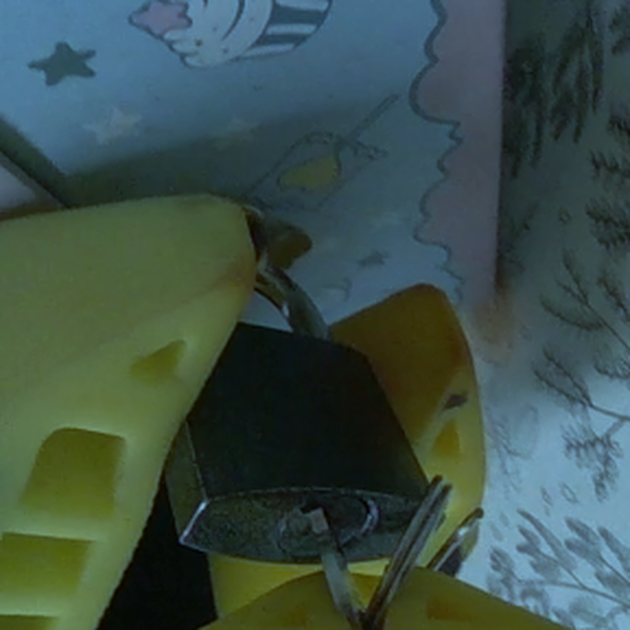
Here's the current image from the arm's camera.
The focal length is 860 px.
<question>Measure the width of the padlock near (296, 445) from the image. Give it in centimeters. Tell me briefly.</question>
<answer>Best guess: 3 centimetres.</answer>
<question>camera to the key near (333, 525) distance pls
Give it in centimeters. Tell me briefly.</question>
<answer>About 10 centimetres.</answer>
